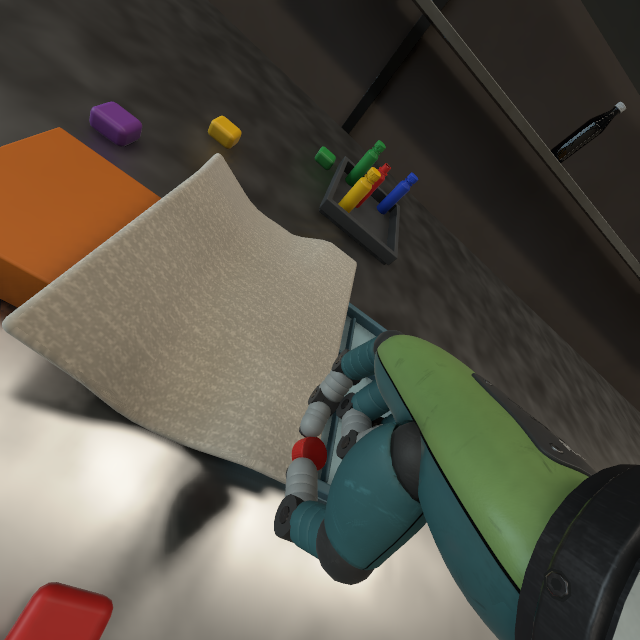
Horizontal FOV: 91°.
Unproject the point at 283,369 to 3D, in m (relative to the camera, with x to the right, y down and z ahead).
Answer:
(-0.029, 0.039, 0.251)

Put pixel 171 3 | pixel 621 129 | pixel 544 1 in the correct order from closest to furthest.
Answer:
1. pixel 171 3
2. pixel 544 1
3. pixel 621 129

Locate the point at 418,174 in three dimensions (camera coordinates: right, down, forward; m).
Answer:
(0.539, -0.796, 1.722)

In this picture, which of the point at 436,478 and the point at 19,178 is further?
the point at 19,178

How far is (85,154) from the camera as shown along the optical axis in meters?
0.22

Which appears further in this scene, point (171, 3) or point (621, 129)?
point (621, 129)

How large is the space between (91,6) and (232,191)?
338 mm

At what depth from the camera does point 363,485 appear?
92mm

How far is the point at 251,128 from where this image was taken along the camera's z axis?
0.49 metres

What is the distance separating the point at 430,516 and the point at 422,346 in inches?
2.34

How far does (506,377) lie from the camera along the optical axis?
1.988ft

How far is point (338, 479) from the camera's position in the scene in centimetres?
10.2

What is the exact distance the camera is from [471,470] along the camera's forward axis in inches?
2.83

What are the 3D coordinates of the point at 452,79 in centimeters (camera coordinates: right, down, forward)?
(59.8, -108.5, 142.0)

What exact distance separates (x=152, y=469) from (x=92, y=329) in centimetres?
9.4

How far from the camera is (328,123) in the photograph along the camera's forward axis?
0.71 meters

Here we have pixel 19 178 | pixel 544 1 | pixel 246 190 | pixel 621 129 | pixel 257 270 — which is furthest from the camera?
pixel 621 129

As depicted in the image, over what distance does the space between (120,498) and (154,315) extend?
0.11 meters

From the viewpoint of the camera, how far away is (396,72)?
1442 millimetres

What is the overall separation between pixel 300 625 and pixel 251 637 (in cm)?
3.4

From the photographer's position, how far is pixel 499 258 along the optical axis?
196.4cm

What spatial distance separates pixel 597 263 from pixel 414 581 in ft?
7.55
